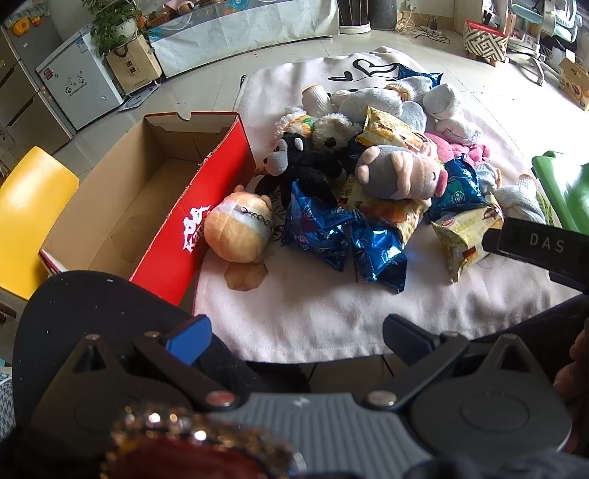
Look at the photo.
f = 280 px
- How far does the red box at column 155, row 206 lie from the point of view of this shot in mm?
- 433 mm or so.
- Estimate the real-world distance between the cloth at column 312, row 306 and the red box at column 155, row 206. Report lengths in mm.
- Straight line: 328 mm.
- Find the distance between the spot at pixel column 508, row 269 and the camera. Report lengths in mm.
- Its depth is about 293 mm.
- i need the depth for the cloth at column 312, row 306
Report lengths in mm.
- Around 321 mm.
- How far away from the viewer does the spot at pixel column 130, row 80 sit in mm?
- About 1270 mm.
